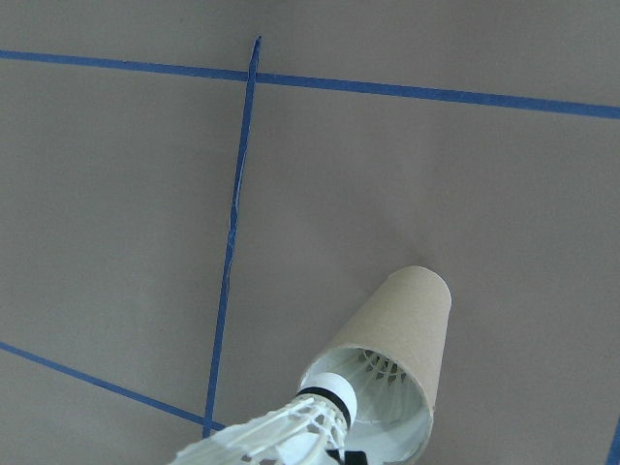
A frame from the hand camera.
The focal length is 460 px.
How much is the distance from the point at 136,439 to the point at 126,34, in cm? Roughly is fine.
49 cm

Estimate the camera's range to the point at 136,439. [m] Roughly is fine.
0.58 m

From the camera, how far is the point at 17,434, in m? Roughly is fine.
0.65 m

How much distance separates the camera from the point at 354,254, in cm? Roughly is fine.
46 cm

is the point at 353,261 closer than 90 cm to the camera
yes

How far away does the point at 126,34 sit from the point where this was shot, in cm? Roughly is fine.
52 cm

